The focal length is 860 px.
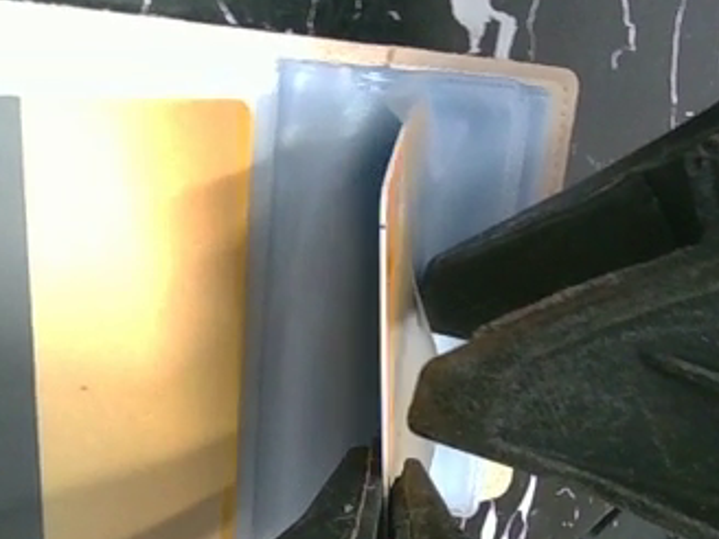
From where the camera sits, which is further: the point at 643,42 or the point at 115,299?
the point at 643,42

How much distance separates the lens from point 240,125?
132mm

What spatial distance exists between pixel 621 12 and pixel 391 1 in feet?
0.261

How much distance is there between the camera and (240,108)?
13.1 centimetres

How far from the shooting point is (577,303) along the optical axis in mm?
120

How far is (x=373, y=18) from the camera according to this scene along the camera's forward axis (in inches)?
6.00

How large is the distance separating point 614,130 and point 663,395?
116 mm

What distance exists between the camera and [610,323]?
4.60 inches

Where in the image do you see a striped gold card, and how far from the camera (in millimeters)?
[84, 340], 120 millimeters

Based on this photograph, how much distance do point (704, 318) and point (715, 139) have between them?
2.06 inches

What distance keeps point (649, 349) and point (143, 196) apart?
7.3 centimetres

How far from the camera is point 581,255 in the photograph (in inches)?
6.39

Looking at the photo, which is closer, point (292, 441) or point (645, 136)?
point (292, 441)

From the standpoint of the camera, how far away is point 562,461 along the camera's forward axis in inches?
4.93

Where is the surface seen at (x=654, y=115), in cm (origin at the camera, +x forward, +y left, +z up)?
(23.3, -7.9, 4.1)

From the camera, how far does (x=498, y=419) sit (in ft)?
0.411

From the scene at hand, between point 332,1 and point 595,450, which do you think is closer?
point 595,450

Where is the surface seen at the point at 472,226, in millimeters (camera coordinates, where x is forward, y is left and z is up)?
(177, -23, 8)
